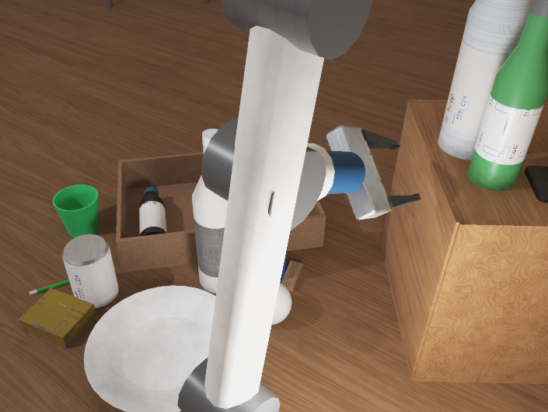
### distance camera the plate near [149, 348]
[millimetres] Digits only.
855

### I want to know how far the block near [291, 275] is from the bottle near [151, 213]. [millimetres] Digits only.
294

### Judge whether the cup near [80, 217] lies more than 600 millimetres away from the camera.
yep

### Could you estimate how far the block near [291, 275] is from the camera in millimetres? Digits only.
975

